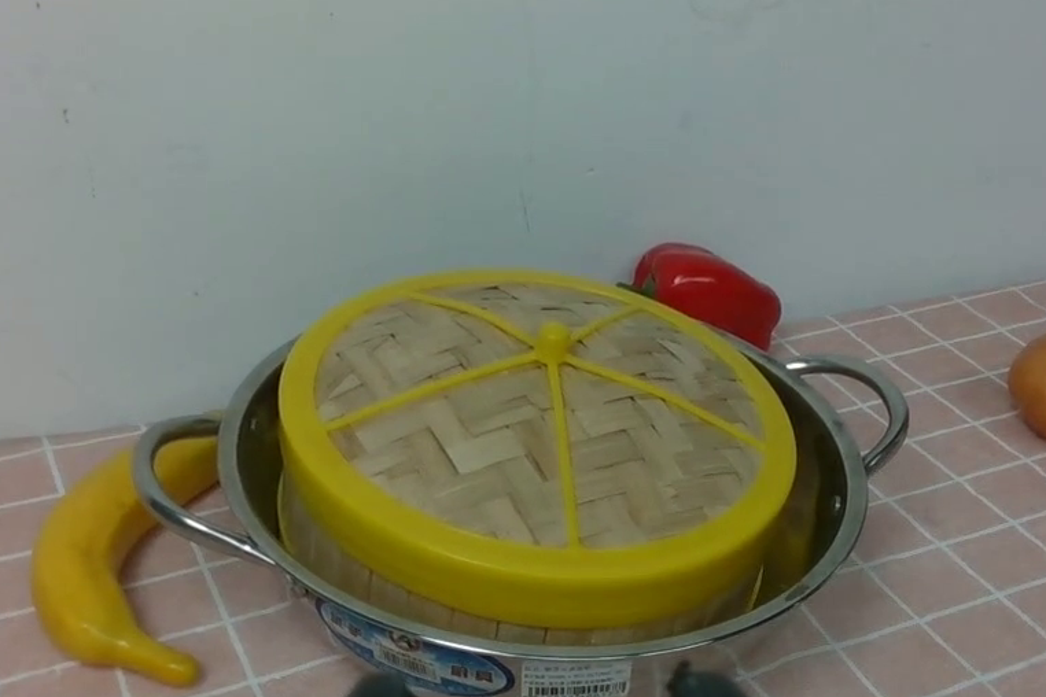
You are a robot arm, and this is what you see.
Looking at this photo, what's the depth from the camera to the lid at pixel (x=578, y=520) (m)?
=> 0.456 meters
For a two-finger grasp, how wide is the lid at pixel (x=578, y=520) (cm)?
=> 20.4 centimeters
